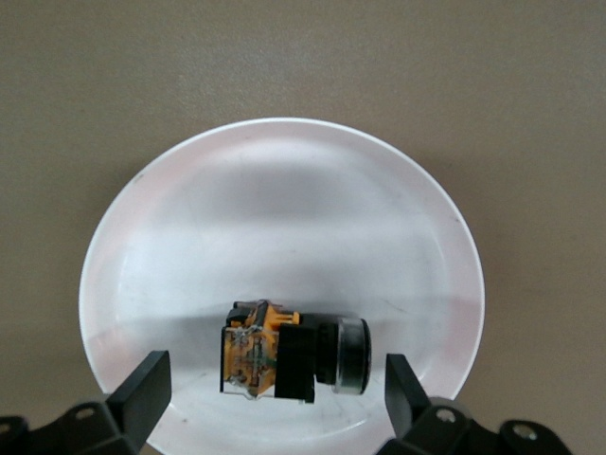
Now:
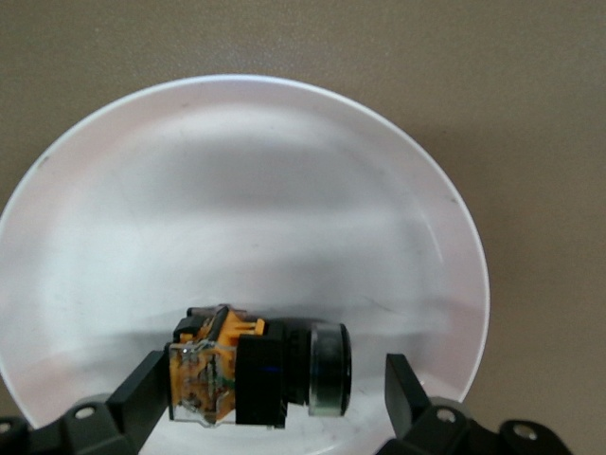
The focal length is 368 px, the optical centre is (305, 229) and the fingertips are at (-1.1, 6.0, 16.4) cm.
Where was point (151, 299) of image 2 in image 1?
[203, 292]
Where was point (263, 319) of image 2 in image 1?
[298, 313]
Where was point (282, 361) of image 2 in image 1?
[315, 346]
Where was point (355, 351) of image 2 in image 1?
[374, 341]
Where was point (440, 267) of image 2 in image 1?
[445, 275]
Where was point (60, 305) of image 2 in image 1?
[128, 295]
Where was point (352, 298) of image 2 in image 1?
[371, 297]
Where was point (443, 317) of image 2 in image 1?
[446, 315]
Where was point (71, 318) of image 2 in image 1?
[136, 305]
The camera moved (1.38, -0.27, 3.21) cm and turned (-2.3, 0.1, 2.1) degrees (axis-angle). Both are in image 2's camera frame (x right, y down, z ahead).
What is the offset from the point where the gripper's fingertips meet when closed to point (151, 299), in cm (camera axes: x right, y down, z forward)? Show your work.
Match in image 1: (203, 292)
Lens distortion: small
Corrected for the turn = (203, 292) rotated by (2.3, -0.1, -2.1) degrees = (205, 281)
Shift in x = 205 - 151 = 54 px
Pixels from centre = 205 - 305 = -100 px
Depth = (focal length × move right - pixels from centre × move ahead) / shift = (368 × 1.38 - (-100) × 3.21) / 54 = (507.84 - (-321)) / 54 = 828.84 / 54 = 15.3 cm
Right of the camera = (x - centre x) × depth / focal length = (151 - 305) × 15.3 / 368 = -6.4 cm
Down from the camera = (y - centre y) × depth / focal length = (299 - 229) × 15.3 / 368 = 2.9 cm
Offset = (right, down, depth) - fingertips = (-6.4, 2.9, 15.3) - (-1.1, 6.0, 16.4) = (-5.3, -3.1, -1.1) cm
Between the fingers? no
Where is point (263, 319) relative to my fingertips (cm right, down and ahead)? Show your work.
Match in image 1: (298, 313)
Lens distortion: small
Corrected for the turn = (298, 313) rotated by (2.3, -0.1, -2.1) degrees = (300, 298)
Shift in x = 300 - 263 = 37 px
Pixels from centre = 300 - 305 = -5 px
Depth = (focal length × move right - pixels from centre × move ahead) / shift = (368 × 1.38 - (-5) × 3.21) / 37 = (507.84 - (-16.05)) / 37 = 523.89 / 37 = 14.2 cm
Right of the camera = (x - centre x) × depth / focal length = (263 - 305) × 14.2 / 368 = -1.6 cm
Down from the camera = (y - centre y) × depth / focal length = (319 - 229) × 14.2 / 368 = 3.5 cm
Offset = (right, down, depth) - fingertips = (-1.6, 3.5, 14.2) - (-1.1, 6.0, 16.4) = (-0.5, -2.5, -2.2) cm
Between the fingers? no
